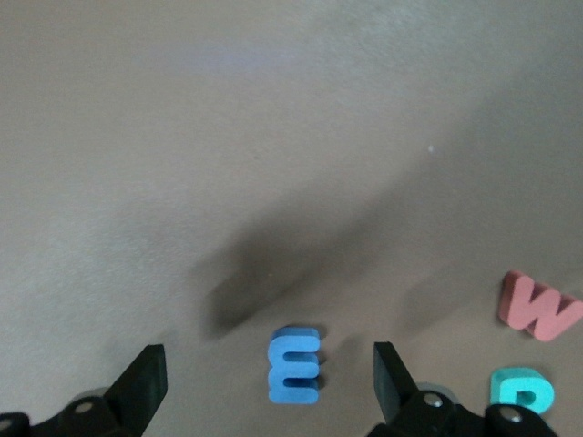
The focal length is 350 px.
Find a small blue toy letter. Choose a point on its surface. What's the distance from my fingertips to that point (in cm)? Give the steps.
Where the fingertips would meet: at (270, 348), depth ≈ 16.4 cm
Small blue toy letter: at (294, 370), depth ≈ 16.6 cm
Ahead = object depth - fingertip depth = 16.6 - 16.4 = 0.2 cm
Right of the fingertips ≈ 1.1 cm
Down from the fingertips ≈ 1.2 cm
Distance = √(ahead² + right² + down²) = √(0.2² + 1.1² + 1.2²) = 1.6 cm
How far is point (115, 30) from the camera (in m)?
0.146
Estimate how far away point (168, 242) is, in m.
0.163
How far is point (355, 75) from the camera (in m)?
0.146
